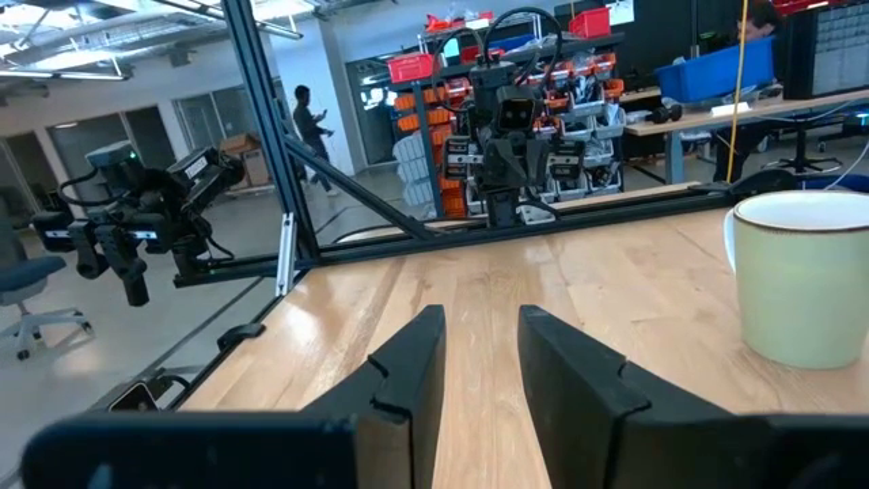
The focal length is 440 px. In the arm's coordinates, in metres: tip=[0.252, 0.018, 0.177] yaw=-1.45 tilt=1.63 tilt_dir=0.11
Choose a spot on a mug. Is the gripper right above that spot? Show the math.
Mug: pixel (794, 231)
Spot straight below the gripper: below the picture
Error right in the picture ~ 0.226 m
Error up in the picture ~ 0.189 m
Picture right, in the arm's axes = (cos(yaw), sin(yaw)) = (cos(-1.45), sin(-1.45)) = (0.121, -0.993)
Picture up, in the arm's axes = (-sin(yaw), cos(yaw)) = (0.993, 0.121)
Move = error right * picture right + error up * picture up = 0.226 * (0.121, -0.993) + 0.189 * (0.993, 0.121) = (0.215, -0.202) m
Target = tip + move = (0.252, 0.018) + (0.215, -0.202) = (0.467, -0.184) m
Distance to move = sqrt(0.215**2 + (-0.202)**2) = 0.295 m
Lined up (within 0.02 m)? 0.295 >= 0.02, so no
